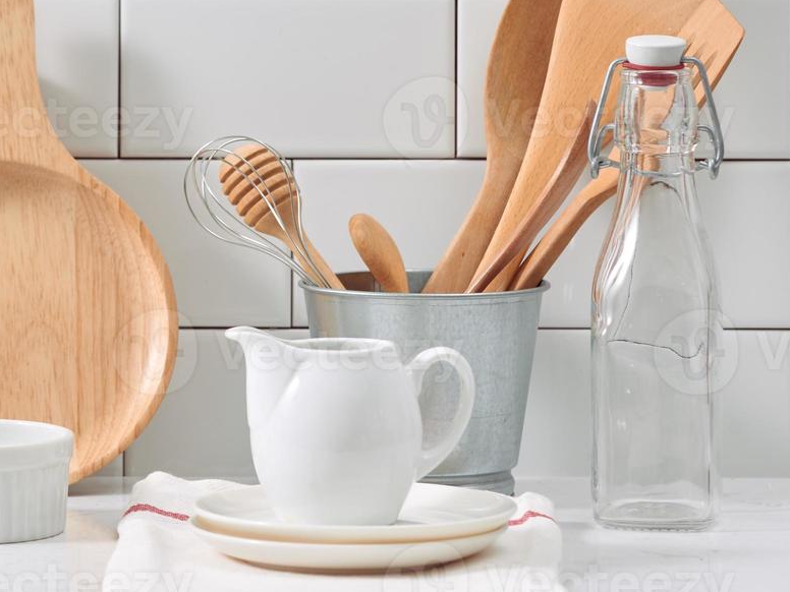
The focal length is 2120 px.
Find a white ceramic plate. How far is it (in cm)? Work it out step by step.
Location: (408, 526)
Opposite edges: (196, 520), (513, 515)
Size in the image = √((513 - 196)² + (520 - 515)²) = 317 px
Actual size ≈ 13.1 cm
Distance from the camera = focal length · actual size / size in the image = 2120 · 13.1 / 317 = 87.6 cm
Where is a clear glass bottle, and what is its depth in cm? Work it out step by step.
Location: (657, 300)
Opposite edges: (653, 36), (653, 525)
Size in the image = 525 - 36 = 489 px
Actual size ≈ 21.9 cm
Distance from the camera = focal length · actual size / size in the image = 2120 · 21.9 / 489 = 94.9 cm
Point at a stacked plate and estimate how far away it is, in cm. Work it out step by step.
Location: (355, 547)
Opposite edges: (196, 532), (507, 523)
Size in the image = √((507 - 196)² + (532 - 523)²) = 311 px
Actual size ≈ 12.3 cm
Distance from the camera = focal length · actual size / size in the image = 2120 · 12.3 / 311 = 83.8 cm
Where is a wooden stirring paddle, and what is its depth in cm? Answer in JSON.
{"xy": [598, 27], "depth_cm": 102.8}
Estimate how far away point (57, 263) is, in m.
1.032
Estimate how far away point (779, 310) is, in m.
1.066
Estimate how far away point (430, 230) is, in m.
1.066
